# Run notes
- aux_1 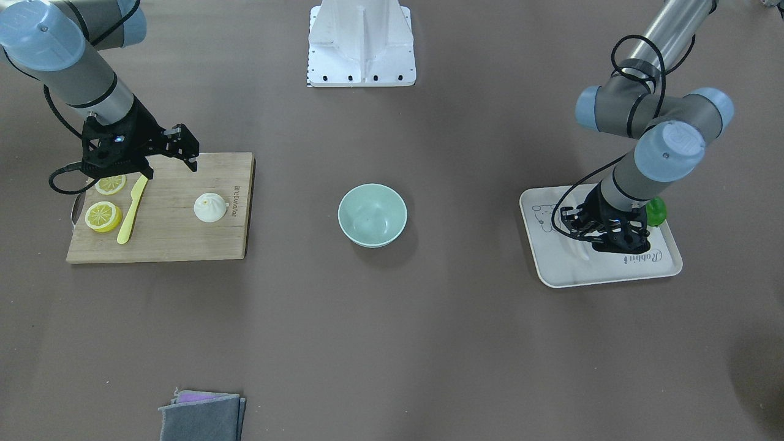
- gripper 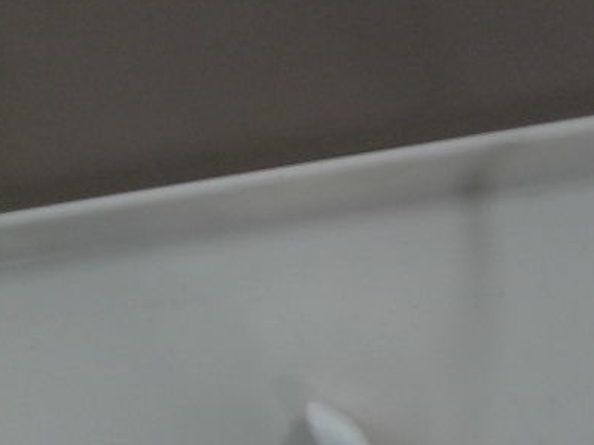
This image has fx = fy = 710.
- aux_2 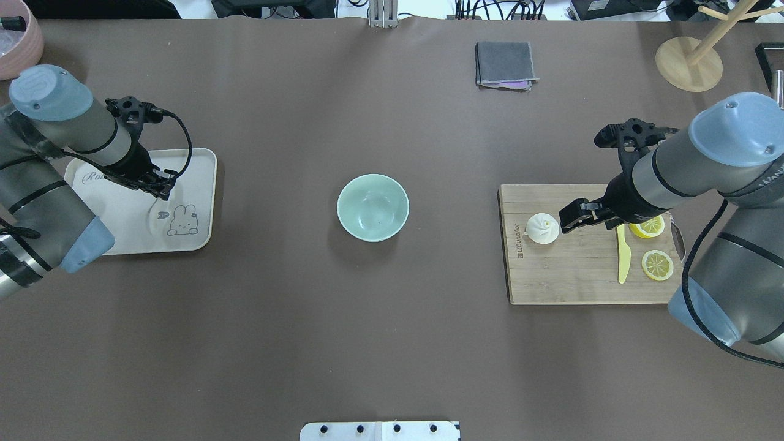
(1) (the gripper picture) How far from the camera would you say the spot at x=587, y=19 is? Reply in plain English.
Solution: Looking through the camera, the spot at x=587, y=19 is about 6.0 inches away.
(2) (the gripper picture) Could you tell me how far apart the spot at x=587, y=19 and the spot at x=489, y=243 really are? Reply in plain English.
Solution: As the crow flies, the spot at x=587, y=19 to the spot at x=489, y=243 is 2.1 inches.
